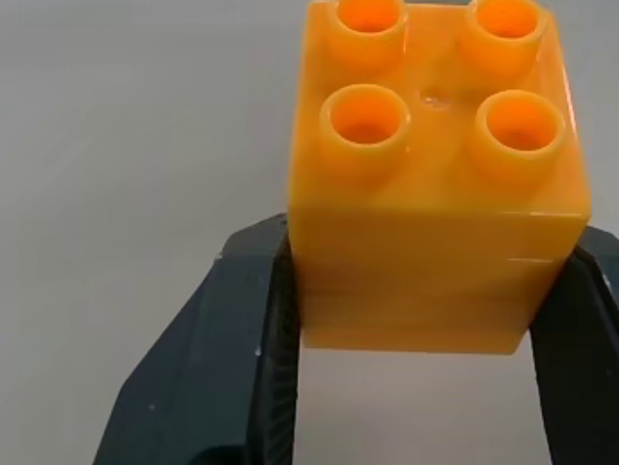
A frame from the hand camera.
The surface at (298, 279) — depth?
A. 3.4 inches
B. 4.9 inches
A
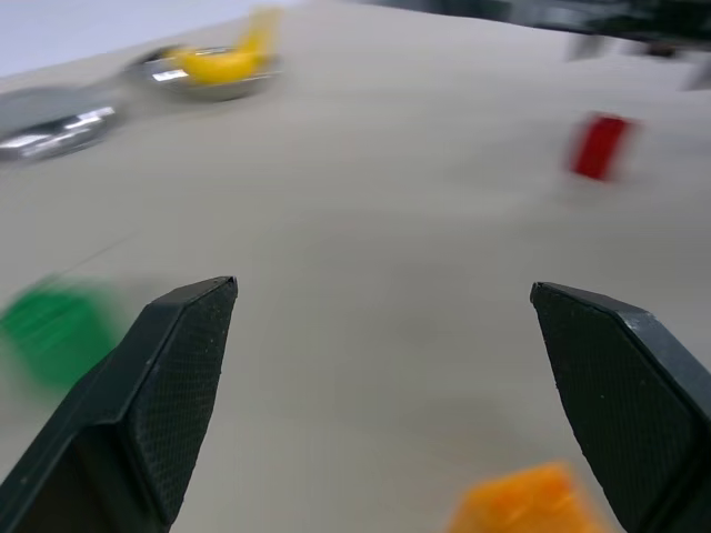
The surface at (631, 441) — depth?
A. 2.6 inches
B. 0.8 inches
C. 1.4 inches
A
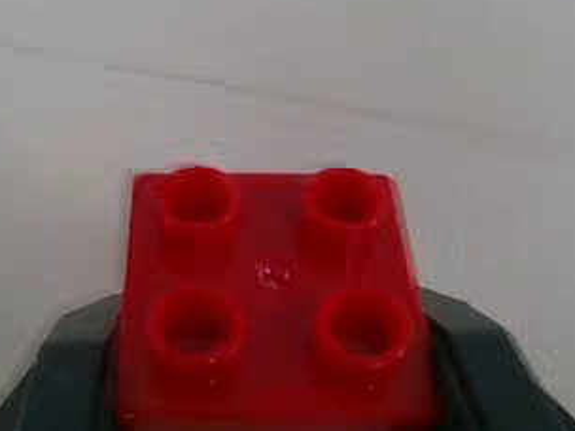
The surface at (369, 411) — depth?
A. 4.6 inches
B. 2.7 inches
B
